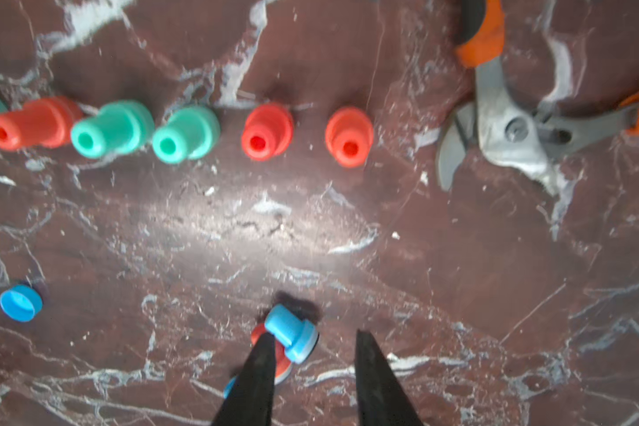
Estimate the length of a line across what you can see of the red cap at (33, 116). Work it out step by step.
Real size ~ 2.2 cm
Endpoints: (32, 101), (37, 144)
Size in the image = sqrt((37 - 32)**2 + (144 - 101)**2) = 43 px
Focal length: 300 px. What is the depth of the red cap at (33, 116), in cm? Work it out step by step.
Depth = focal length * real size / size in the image = 300 * 2.2 / 43 = 15.3 cm
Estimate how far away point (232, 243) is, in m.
0.206
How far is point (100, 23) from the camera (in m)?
0.164
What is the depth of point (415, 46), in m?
0.157
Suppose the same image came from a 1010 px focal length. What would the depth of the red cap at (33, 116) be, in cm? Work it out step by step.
Depth = focal length * real size / size in the image = 1010 * 2.2 / 43 = 51.7 cm
